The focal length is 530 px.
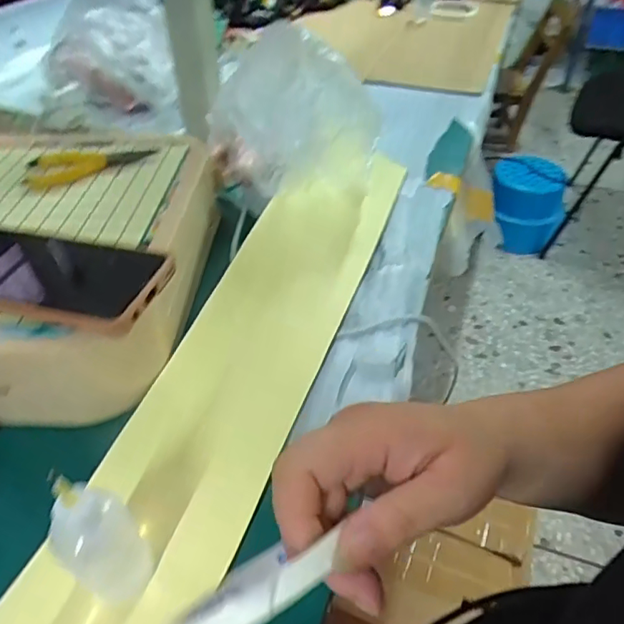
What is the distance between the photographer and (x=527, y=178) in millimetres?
1561

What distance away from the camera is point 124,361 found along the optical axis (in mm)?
372

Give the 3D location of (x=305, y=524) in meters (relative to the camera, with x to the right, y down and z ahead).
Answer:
(-0.003, 0.083, 0.207)

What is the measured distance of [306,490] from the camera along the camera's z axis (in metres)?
0.211

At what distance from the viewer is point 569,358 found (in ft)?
4.485

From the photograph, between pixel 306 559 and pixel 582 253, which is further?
pixel 582 253

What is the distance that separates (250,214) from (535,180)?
1.273 metres

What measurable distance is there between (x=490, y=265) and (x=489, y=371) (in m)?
0.402

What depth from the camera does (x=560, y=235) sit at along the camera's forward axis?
169.9 centimetres

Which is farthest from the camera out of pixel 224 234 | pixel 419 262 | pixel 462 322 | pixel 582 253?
pixel 582 253

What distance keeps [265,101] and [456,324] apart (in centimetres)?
113.5

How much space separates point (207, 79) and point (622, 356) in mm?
1279

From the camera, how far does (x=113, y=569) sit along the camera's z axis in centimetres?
27.1

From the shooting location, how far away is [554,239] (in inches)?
67.17

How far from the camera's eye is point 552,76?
2.027m

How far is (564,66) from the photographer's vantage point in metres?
1.982

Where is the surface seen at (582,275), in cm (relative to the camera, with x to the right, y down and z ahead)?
(80.8, -10.8, 158.9)

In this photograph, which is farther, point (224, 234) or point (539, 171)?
point (539, 171)

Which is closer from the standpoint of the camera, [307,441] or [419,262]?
[307,441]

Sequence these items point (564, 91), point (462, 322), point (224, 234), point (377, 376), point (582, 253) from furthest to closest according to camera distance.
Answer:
point (564, 91)
point (582, 253)
point (462, 322)
point (224, 234)
point (377, 376)

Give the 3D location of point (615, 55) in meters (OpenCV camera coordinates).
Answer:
(0.895, -0.758, 1.573)

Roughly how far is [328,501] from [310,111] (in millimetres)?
348

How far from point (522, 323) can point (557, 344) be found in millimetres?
106
